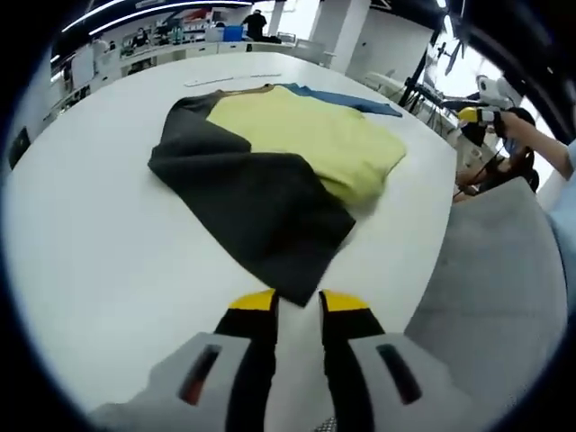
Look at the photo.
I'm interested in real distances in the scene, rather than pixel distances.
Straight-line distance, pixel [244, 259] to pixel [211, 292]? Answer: about 0.035 m
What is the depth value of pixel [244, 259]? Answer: about 0.134 m
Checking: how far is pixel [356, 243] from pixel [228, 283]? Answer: about 0.114 m
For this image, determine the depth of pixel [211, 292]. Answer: about 0.114 m
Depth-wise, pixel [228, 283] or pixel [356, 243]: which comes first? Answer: pixel [228, 283]
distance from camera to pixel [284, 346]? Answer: about 0.102 m
